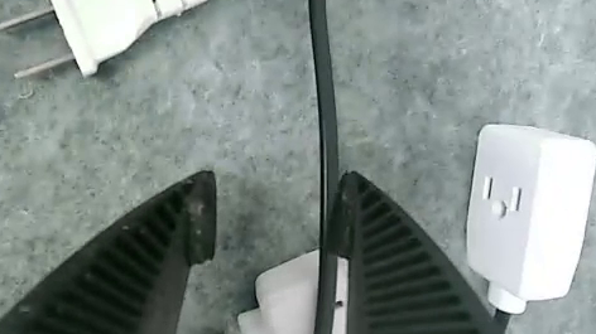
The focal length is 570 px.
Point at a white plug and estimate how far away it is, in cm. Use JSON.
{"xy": [533, 174], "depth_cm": 16.3}
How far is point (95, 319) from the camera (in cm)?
8.6
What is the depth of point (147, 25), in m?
0.145
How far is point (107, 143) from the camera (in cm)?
15.4
